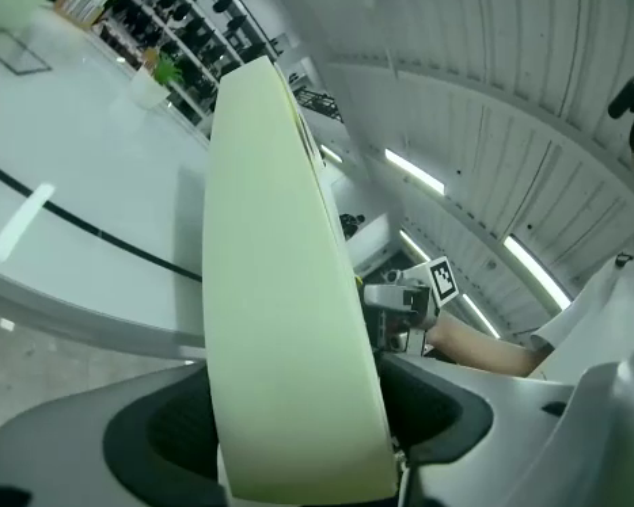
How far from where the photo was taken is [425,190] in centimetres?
328.6

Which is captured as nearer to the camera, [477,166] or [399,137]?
[477,166]

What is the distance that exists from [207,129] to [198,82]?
785mm

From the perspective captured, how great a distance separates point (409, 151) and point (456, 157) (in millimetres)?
1017

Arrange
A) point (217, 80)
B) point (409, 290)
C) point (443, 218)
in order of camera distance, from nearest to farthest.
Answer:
point (409, 290), point (217, 80), point (443, 218)

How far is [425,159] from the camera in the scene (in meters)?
2.94

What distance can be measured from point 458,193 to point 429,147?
80.9 centimetres

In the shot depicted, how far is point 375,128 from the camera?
11.638 ft

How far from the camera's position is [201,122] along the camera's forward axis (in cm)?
241.7

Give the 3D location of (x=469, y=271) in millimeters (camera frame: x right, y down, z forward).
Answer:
(3232, 364, 3845)

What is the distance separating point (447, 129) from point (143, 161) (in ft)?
9.90

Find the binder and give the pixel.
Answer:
[283,313]

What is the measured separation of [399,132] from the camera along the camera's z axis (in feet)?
9.89

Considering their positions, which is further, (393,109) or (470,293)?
(470,293)

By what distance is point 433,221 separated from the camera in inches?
158.70

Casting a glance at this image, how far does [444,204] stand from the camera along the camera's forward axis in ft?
10.13

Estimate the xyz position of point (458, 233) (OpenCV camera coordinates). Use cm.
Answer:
(263.0, -37.9, 344.9)

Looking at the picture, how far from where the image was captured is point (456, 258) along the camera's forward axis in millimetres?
4027
